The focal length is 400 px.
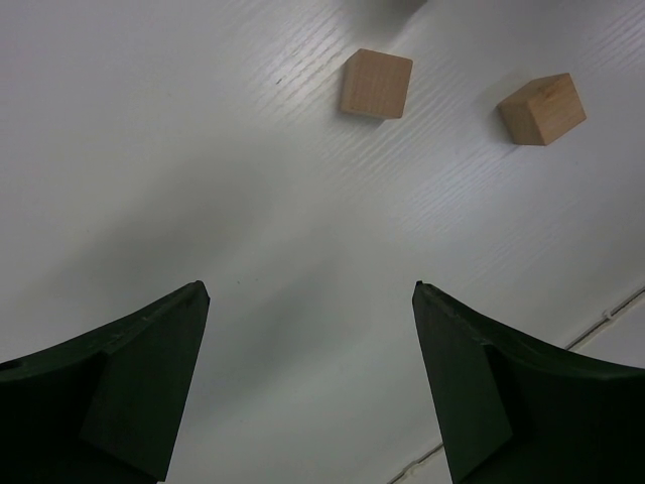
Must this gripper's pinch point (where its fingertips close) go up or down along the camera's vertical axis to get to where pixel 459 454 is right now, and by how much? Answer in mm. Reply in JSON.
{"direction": "down", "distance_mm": 37}

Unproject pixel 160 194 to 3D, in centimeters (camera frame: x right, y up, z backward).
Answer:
(-9.6, 2.8, -22.9)

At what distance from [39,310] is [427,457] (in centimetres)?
29.2

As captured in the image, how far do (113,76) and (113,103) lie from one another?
0.01 m

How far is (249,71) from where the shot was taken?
0.22 metres

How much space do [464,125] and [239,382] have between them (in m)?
0.22

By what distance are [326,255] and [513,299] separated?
0.14m

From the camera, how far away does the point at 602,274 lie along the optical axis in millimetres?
291

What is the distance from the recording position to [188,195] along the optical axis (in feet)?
0.76

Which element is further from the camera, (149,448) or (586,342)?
(586,342)

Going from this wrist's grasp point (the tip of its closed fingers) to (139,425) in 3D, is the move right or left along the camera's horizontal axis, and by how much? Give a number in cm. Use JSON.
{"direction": "left", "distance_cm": 4.0}

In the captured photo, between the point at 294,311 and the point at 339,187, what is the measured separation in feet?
0.28

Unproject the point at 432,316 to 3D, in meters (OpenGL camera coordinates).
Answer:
(0.034, -0.023, -0.126)

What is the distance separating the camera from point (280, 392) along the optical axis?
0.28 meters

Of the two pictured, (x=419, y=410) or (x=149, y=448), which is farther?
(x=419, y=410)

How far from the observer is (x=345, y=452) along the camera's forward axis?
0.975ft

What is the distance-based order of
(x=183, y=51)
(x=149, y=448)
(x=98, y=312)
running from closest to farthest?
(x=149, y=448), (x=183, y=51), (x=98, y=312)

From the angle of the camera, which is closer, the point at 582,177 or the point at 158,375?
the point at 158,375

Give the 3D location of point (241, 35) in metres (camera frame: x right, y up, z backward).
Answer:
(-0.046, 0.113, -0.214)

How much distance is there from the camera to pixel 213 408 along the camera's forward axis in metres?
0.27

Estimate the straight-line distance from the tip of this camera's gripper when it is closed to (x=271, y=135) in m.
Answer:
0.12

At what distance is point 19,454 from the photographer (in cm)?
6.3

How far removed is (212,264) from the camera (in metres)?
0.24

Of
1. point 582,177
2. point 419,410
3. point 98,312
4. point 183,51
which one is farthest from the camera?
point 419,410

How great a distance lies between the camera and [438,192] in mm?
255

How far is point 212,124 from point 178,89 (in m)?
0.03

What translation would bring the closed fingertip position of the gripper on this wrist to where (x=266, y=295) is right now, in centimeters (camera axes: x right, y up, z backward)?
(-3.2, -1.6, -10.6)
